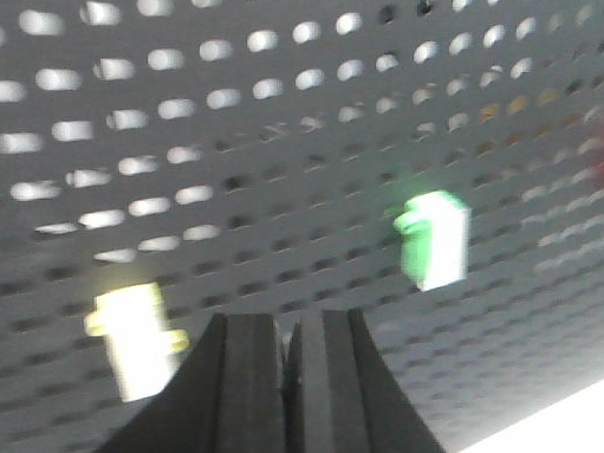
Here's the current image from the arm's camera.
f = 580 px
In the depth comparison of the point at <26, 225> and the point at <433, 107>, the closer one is the point at <26, 225>.
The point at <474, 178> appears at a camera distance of 0.261 m.
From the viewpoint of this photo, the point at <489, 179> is 0.264 m away.
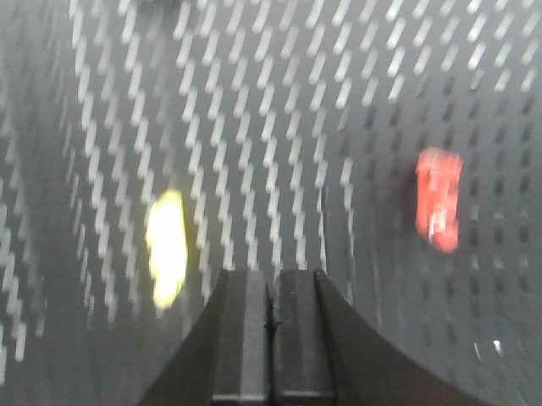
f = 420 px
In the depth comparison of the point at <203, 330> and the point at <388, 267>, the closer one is the point at <203, 330>.
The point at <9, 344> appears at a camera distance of 0.284 m.
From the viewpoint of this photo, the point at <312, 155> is 0.267 m away.
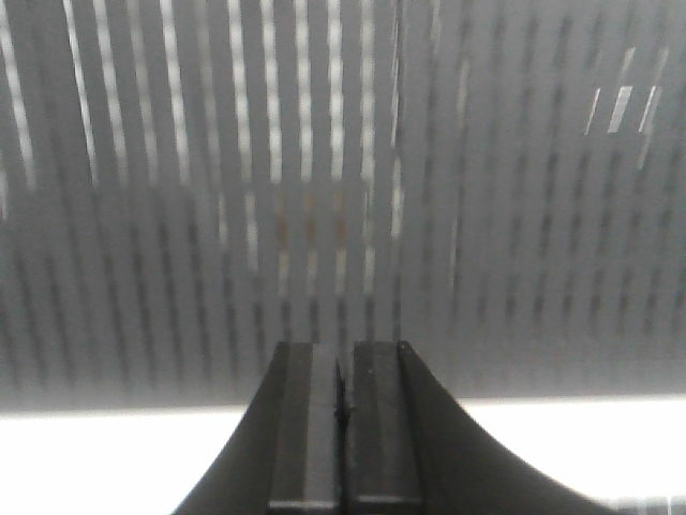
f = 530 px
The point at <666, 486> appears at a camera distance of 0.328 m.
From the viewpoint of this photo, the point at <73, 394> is 0.314 m away.
